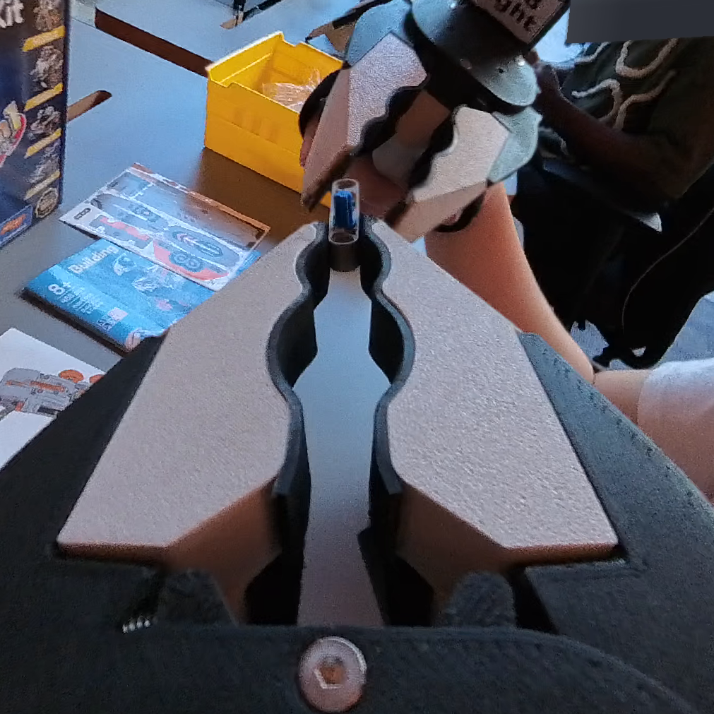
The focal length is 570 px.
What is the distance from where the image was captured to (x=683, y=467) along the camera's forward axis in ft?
1.215

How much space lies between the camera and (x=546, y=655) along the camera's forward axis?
0.183 feet

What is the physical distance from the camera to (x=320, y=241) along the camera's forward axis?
0.121 m

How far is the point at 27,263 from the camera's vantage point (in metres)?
0.475

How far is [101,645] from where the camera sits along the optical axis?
0.186 feet

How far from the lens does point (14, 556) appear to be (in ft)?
0.220

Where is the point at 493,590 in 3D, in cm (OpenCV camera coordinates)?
(1.4, 2.3, 6.4)

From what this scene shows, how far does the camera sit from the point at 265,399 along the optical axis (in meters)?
0.085

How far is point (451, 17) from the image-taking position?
0.814ft

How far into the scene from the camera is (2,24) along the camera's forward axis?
33.9cm
